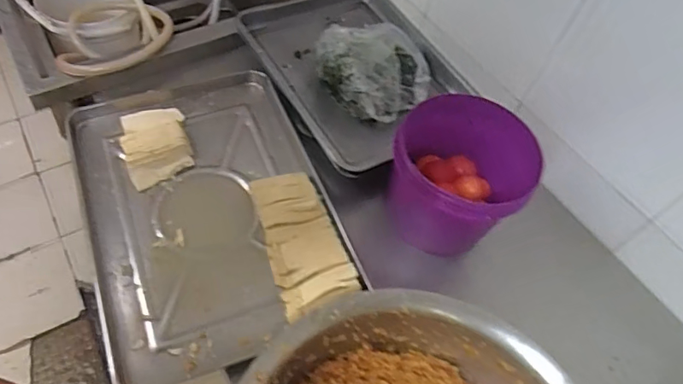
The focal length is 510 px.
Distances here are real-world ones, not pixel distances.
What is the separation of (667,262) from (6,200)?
5.724 feet

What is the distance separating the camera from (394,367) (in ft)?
2.38

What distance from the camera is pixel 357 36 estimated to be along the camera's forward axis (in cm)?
100.2

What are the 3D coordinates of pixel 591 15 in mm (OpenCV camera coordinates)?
(395, -284, 853)

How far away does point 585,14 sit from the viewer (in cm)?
86.2

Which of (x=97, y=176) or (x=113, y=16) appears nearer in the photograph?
(x=97, y=176)

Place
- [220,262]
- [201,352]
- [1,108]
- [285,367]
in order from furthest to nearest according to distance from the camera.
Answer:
[1,108], [220,262], [201,352], [285,367]

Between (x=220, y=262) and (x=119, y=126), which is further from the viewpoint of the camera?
(x=119, y=126)

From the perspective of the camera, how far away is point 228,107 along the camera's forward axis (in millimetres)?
1019

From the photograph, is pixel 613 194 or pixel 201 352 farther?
pixel 613 194

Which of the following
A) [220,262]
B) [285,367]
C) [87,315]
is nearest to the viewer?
[285,367]

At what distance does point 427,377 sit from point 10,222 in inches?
55.38

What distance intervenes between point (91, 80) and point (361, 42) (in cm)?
53.6

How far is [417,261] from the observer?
2.988ft

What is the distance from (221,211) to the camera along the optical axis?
0.90 metres

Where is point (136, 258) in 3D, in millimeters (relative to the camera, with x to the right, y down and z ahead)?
(-346, 110, 832)

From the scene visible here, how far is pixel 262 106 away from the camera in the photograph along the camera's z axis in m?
1.04

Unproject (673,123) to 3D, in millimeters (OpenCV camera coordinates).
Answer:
(465, -99, 774)

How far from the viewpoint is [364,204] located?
0.98 m

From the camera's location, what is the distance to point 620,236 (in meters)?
0.95

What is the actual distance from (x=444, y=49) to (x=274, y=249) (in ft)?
1.94

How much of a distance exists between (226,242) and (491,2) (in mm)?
701

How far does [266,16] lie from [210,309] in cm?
64.6
